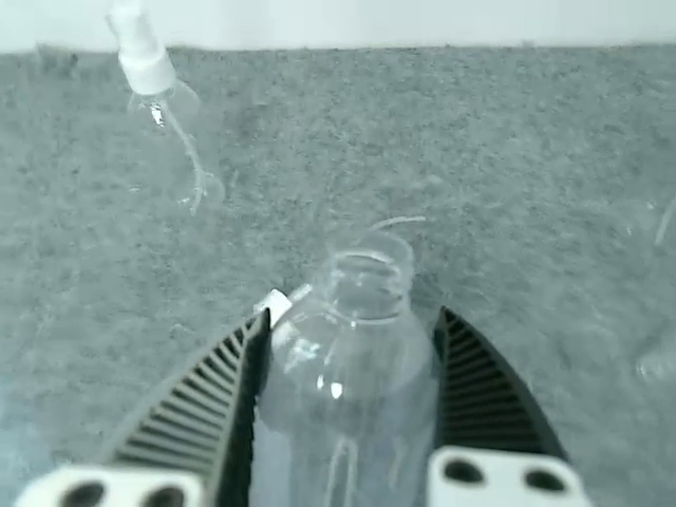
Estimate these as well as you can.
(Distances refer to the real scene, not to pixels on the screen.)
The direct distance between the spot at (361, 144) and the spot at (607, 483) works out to 25 centimeters.
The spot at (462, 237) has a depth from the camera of 30 centimeters.
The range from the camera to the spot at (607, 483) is 25 centimeters.
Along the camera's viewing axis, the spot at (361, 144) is 34 centimeters out.
